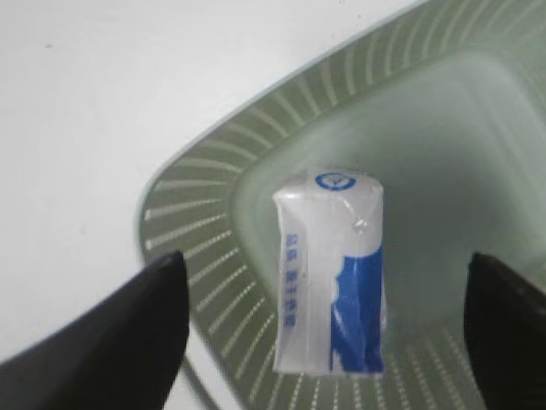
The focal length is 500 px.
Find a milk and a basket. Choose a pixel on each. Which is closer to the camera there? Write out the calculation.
Milk: pixel (329, 275), depth ≈ 17.1 cm
Basket: pixel (479, 49), depth ≈ 26.6 cm
Depths: 17.1 < 26.6
Answer: milk
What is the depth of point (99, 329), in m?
0.084
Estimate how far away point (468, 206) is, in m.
0.274
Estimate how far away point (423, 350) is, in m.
0.268
